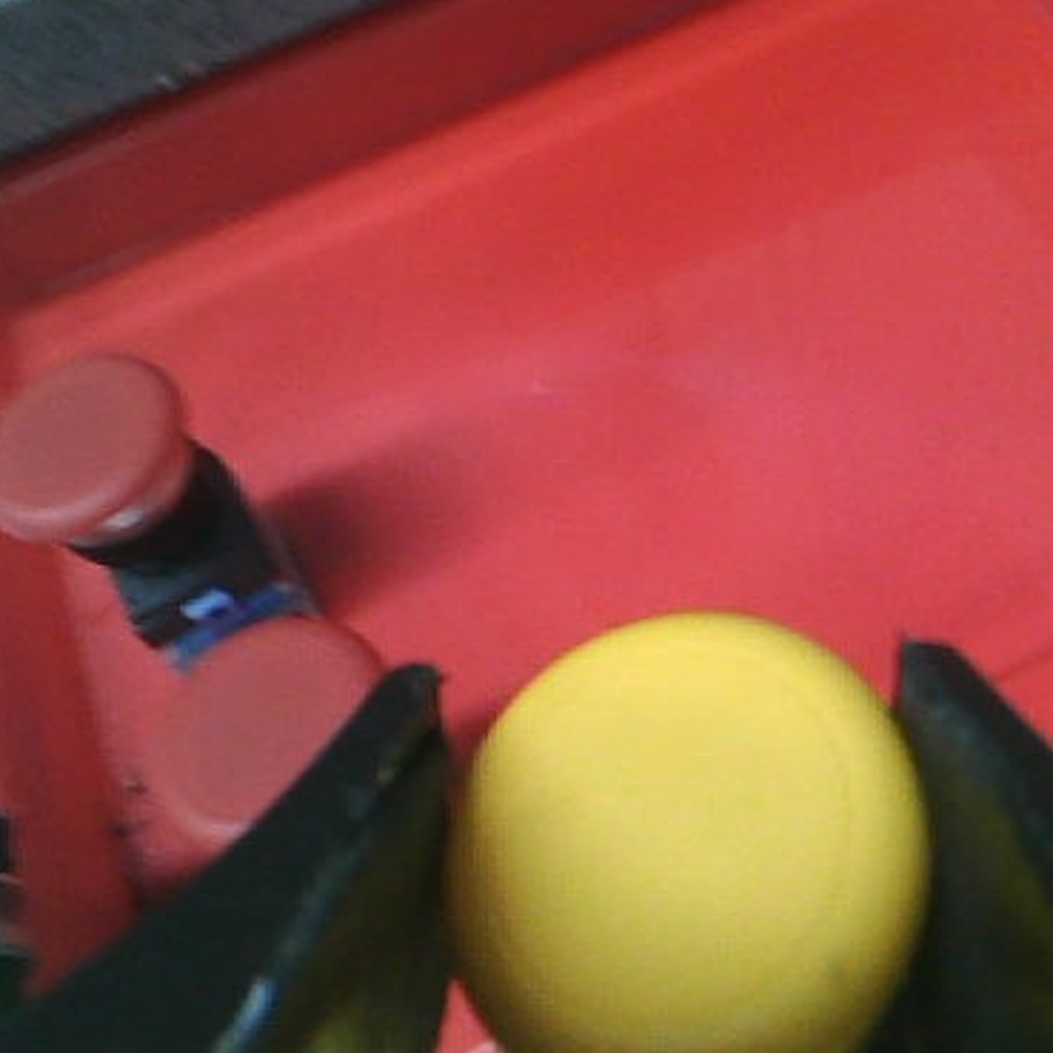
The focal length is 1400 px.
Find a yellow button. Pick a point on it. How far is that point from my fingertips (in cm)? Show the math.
Where the fingertips would meet: at (695, 766), depth ≈ 11.7 cm
Yellow button: at (689, 868), depth ≈ 9.7 cm
Ahead = object depth − fingertip depth = 9.7 − 11.7 = -2.0 cm
Right of the fingertips ≈ -0.1 cm
Down from the fingertips ≈ 0.1 cm
Distance = √(ahead² + right² + down²) = √((-2.0)² + (-0.1)² + 0.1²) = 2.0 cm
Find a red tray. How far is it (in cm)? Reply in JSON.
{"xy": [848, 243], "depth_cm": 35.1}
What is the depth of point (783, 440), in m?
0.321
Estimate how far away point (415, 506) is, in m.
0.328
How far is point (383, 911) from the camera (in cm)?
8.8
